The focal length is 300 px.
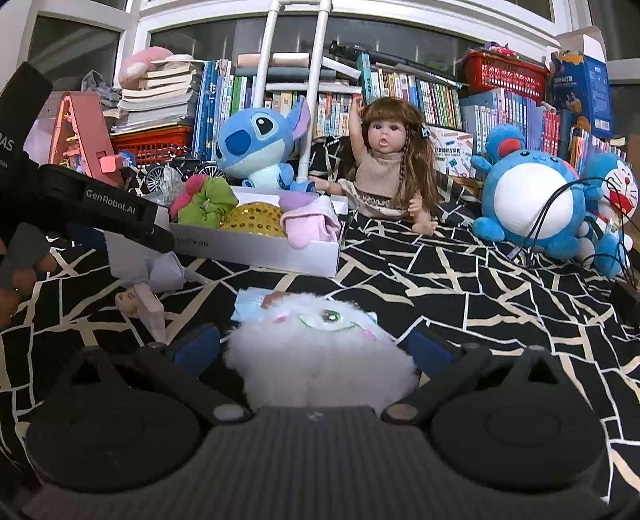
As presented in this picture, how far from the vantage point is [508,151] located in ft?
1.509

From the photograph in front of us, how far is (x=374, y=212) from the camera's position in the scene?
1.653 ft

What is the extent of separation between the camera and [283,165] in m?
0.504

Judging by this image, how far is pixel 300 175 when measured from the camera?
0.579 metres

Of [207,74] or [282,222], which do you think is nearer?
[282,222]

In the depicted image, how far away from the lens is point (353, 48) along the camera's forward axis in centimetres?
55.4

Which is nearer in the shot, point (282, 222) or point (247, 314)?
point (247, 314)

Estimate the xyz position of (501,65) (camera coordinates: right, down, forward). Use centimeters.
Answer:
(44.0, -45.5, 49.8)

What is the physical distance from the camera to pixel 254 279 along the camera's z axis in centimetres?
26.7

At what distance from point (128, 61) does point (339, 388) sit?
0.834m

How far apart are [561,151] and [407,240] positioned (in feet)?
1.778

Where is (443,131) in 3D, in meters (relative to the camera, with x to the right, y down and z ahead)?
(0.264, -0.261, 0.545)

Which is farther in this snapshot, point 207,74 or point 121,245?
point 207,74

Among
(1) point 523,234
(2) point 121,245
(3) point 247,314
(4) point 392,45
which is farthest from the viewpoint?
(4) point 392,45

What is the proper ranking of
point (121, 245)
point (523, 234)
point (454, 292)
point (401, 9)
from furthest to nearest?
point (401, 9)
point (523, 234)
point (454, 292)
point (121, 245)

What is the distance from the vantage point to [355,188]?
544 mm

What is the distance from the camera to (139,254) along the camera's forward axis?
227 mm

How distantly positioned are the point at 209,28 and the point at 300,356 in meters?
1.032

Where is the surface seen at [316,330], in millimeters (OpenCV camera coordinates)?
(0, 37, 145)

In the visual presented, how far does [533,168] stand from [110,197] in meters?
0.562

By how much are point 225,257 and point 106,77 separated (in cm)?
87.7

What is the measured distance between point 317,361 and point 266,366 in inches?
0.94

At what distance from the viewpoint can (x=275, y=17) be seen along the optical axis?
0.489 m
